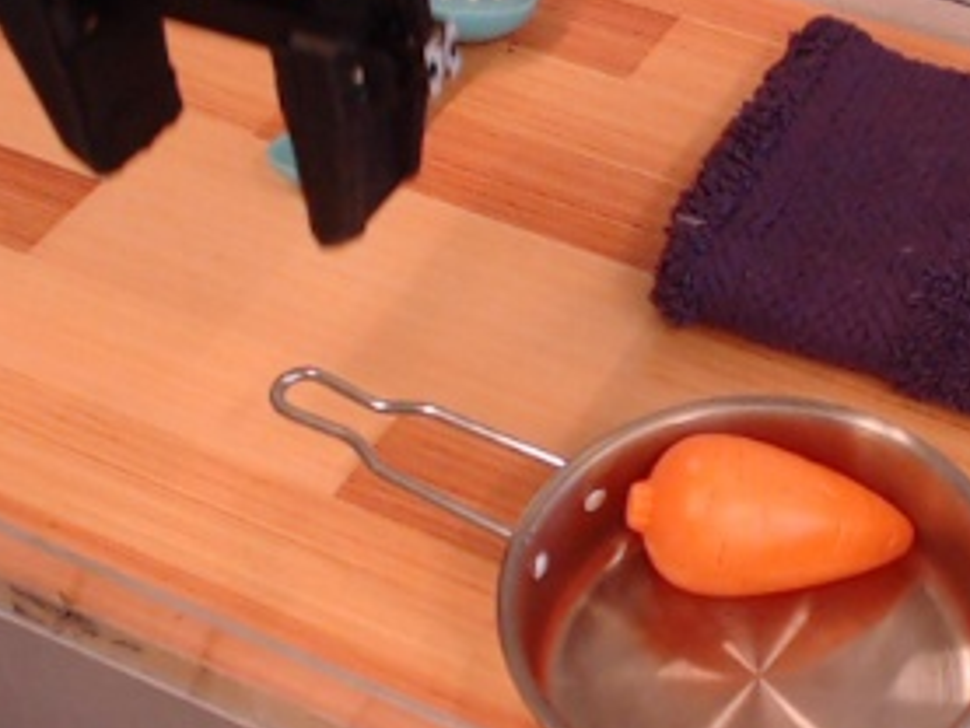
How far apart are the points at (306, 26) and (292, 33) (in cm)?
0.6
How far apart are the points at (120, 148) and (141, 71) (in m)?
0.02
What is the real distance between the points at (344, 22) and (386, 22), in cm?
0.9
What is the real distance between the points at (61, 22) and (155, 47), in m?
0.03
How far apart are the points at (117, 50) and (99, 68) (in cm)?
0.6
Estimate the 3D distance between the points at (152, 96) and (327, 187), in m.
0.06
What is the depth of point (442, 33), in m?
0.38
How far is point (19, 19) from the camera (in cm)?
39.8
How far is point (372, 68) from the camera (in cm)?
37.5
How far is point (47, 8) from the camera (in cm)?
39.5
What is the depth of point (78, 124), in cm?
41.3
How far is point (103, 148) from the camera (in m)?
0.42
